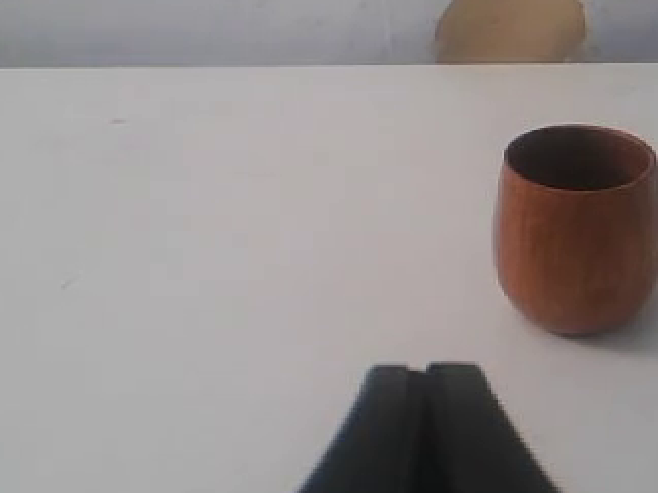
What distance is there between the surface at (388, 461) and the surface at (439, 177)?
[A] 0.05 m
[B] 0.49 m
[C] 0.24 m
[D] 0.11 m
[B]
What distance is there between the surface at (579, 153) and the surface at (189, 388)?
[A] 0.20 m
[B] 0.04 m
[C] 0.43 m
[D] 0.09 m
[A]
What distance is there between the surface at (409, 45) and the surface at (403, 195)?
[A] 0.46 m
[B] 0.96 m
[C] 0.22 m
[C]
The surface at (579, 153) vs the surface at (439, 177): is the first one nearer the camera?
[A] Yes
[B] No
[A]
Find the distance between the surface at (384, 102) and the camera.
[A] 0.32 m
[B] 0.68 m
[B]
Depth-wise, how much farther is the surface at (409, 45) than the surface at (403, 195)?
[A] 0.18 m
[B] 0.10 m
[A]
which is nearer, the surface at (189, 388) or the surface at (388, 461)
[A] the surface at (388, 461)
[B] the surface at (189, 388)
[A]
